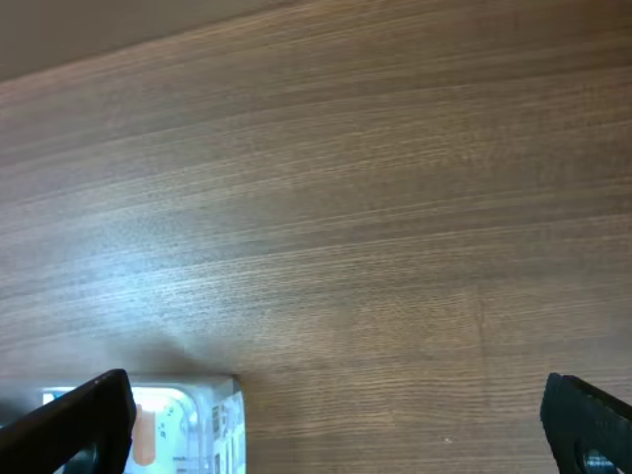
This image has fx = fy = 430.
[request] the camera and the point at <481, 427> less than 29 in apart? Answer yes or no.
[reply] yes
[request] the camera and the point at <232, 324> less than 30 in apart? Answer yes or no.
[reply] yes
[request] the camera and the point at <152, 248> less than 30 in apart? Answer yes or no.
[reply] yes
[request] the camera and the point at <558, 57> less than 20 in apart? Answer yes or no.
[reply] yes
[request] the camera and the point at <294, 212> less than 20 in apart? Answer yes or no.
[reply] yes
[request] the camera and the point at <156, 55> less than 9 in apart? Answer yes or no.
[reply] no
